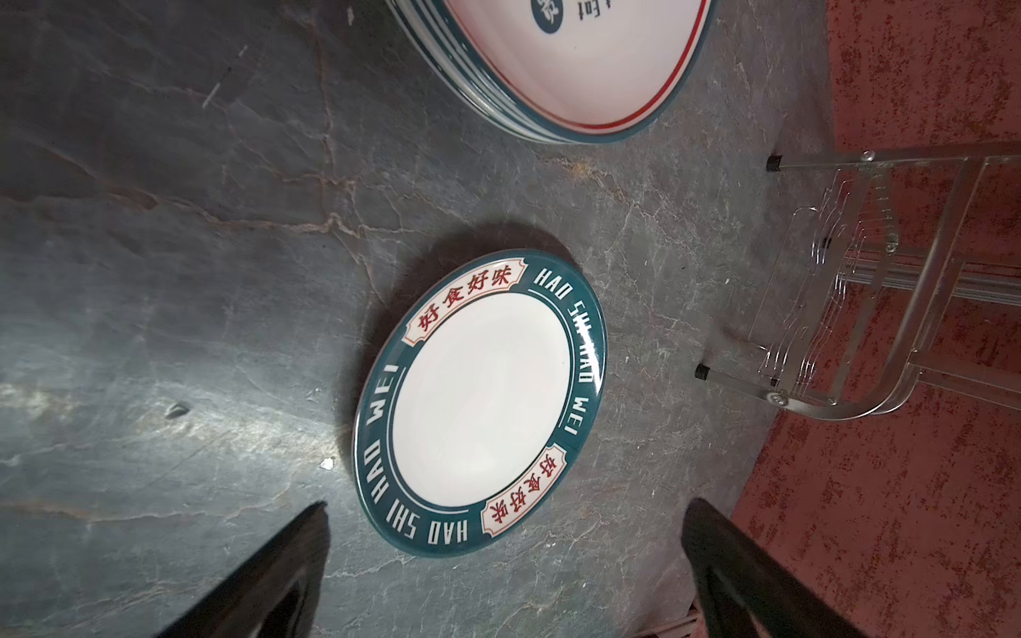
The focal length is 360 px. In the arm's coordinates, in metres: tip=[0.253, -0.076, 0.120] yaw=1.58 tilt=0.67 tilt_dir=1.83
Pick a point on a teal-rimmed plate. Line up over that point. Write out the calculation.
Teal-rimmed plate: pixel (480, 386)
Spot straight below the gripper: (382, 380)
Error right in the picture ≈ 0.060 m
Error up in the picture ≈ -0.027 m
Picture right, in the arm's axes = (cos(yaw), sin(yaw)) = (cos(1.58), sin(1.58)) = (-0.009, 1.000)
Picture up, in the arm's axes = (-sin(yaw), cos(yaw)) = (-1.000, -0.009)
Move = error right * picture right + error up * picture up = 0.060 * (-0.009, 1.000) + (-0.027) * (-1.000, -0.009) = (0.026, 0.060) m
Target = tip + move = (0.253, -0.076) + (0.026, 0.060) = (0.279, -0.016) m
Length of the move = sqrt(0.026^2 + 0.060^2) = 0.065 m
Lined up before the move (within 0.02 m)? 0.065 >= 0.02, so no
